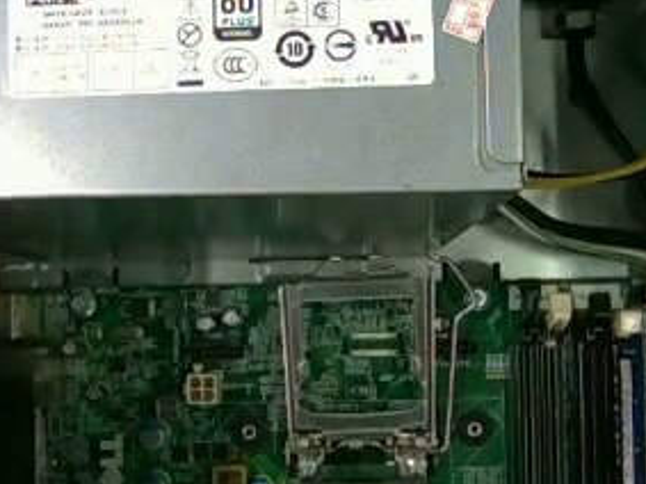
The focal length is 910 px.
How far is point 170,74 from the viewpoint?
0.166 metres

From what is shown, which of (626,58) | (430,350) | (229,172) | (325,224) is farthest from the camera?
(626,58)

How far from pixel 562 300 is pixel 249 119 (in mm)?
153

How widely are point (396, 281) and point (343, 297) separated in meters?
0.018

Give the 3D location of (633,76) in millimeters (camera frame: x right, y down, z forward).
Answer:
(108, -57, 321)

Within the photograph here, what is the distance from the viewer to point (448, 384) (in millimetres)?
294

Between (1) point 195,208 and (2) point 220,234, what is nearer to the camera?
(1) point 195,208

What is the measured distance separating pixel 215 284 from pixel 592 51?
155mm

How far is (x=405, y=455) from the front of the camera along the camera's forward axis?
0.296m

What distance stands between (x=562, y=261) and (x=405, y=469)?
0.089 m

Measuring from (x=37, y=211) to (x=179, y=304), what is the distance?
0.417 feet

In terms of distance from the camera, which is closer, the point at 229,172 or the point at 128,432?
the point at 229,172

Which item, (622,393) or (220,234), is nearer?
(220,234)

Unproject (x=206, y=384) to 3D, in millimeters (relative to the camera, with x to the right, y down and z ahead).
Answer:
(-38, 47, 293)

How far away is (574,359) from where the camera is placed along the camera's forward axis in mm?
295

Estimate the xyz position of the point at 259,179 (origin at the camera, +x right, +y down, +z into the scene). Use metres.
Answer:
(-0.012, -0.011, 0.164)

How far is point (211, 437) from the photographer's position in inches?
11.77

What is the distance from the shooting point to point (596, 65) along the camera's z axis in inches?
12.66

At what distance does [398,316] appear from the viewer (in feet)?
0.991

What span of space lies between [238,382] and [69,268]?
0.233 ft

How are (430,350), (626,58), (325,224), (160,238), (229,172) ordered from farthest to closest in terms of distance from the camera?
(626,58) → (430,350) → (160,238) → (325,224) → (229,172)

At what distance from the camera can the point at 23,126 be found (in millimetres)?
165

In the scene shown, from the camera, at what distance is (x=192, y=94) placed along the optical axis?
0.166m
